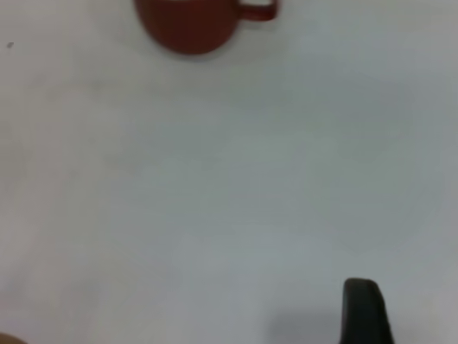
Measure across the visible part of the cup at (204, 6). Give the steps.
Physical size ≈ 13.0 cm
Endpoints: (135, 6), (278, 6)
Size in the image = 278 - 135 = 143 px
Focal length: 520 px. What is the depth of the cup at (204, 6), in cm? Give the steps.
Distance = focal length × physical size / size in the image = 520 × 13.0 / 143 = 47.3 cm
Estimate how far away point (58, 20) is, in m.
0.491
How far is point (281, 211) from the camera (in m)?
0.452
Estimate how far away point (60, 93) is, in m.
0.470
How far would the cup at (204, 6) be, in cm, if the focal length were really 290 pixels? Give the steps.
Distance = focal length × physical size / size in the image = 290 × 13.0 / 143 = 26.4 cm
